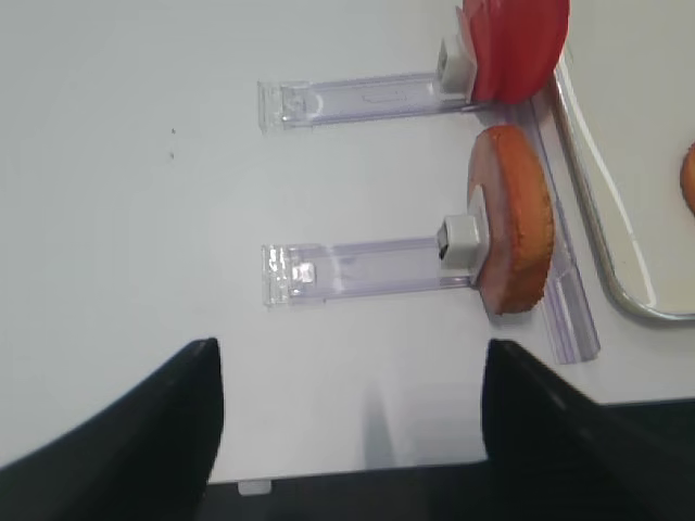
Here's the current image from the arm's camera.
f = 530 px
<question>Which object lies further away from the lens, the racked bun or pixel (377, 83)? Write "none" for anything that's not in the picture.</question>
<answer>Pixel (377, 83).</answer>
